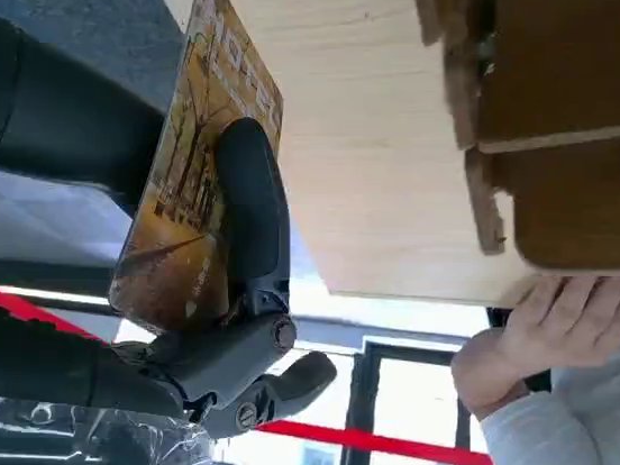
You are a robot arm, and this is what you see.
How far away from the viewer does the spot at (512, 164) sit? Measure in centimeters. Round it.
It's 14 centimeters away.
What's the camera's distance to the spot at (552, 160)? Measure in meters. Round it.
I'd estimate 0.14 meters.
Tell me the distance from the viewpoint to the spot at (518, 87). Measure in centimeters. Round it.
Estimated at 13 centimeters.
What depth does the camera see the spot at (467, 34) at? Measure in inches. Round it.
It's 5 inches away.
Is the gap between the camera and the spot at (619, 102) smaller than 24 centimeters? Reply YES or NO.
YES
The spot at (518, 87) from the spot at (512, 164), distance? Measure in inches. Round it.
roughly 1 inch
